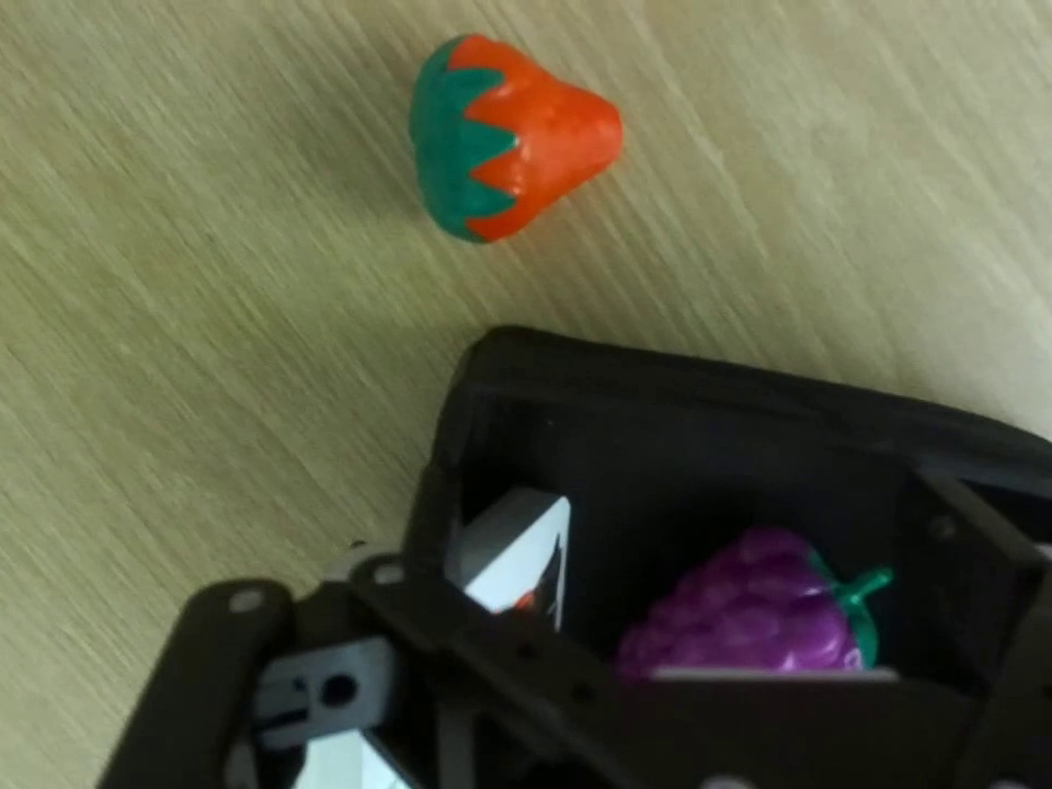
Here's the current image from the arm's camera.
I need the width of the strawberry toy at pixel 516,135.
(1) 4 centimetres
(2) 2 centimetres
(1) 4 centimetres
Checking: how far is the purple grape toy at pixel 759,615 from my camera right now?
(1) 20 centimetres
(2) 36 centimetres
(1) 20 centimetres
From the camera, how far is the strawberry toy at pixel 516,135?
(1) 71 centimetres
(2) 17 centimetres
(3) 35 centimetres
(2) 17 centimetres
